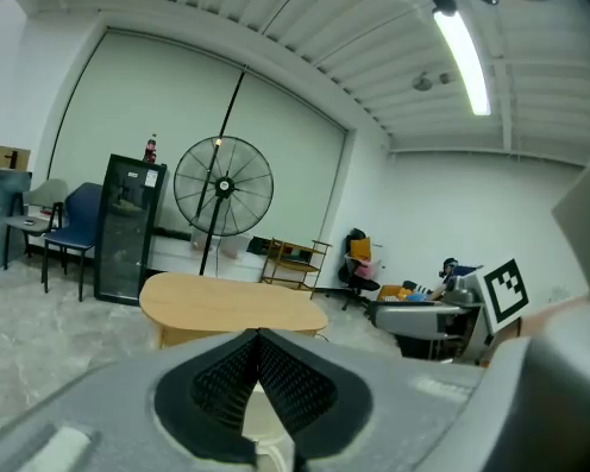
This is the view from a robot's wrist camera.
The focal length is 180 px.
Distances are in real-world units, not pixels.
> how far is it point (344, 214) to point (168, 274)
~244 centimeters.
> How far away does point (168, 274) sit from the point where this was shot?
~82 centimeters.
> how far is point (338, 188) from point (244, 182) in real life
~175 centimeters.
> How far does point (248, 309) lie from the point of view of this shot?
~81 centimeters.
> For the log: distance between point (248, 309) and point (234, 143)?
~119 centimeters.
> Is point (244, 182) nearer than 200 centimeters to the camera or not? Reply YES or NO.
YES.
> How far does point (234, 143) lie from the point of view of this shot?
~124 centimeters.
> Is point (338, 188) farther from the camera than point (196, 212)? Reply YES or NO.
YES.
